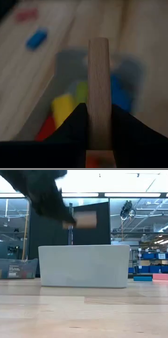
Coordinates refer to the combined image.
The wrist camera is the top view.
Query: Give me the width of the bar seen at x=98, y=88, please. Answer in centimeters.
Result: Measured across, the bar seen at x=98, y=88 comes to 1.4 centimeters.
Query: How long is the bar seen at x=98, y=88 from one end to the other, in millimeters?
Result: In real life, the bar seen at x=98, y=88 is about 73 millimeters long.
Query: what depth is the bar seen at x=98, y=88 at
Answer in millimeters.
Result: The camera is separated from the bar seen at x=98, y=88 by 95 millimeters.
